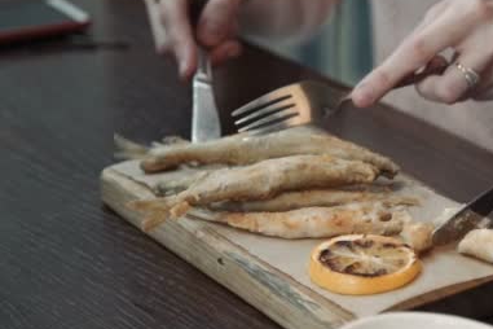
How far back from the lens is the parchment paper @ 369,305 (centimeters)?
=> 86.3cm from the camera.
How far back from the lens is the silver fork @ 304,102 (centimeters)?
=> 109.2cm from the camera.
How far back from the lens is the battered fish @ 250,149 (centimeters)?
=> 101.4cm from the camera.
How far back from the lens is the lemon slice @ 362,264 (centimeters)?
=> 88.6cm from the camera.
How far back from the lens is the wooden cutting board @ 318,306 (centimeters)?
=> 86.3cm from the camera.
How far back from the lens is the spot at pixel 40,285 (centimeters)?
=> 92.0cm from the camera.
